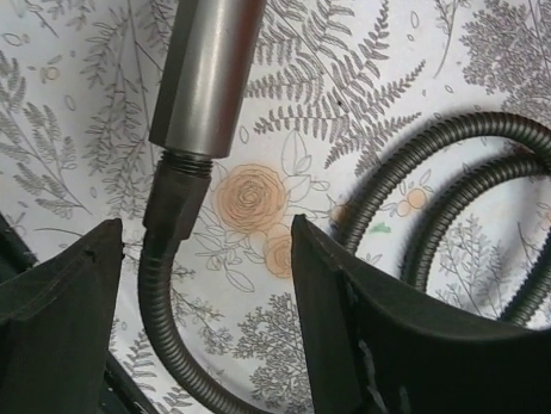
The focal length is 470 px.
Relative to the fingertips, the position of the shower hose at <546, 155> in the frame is higher.
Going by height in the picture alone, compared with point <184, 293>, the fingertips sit higher.
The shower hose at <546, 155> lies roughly 216 mm from the fingertips.
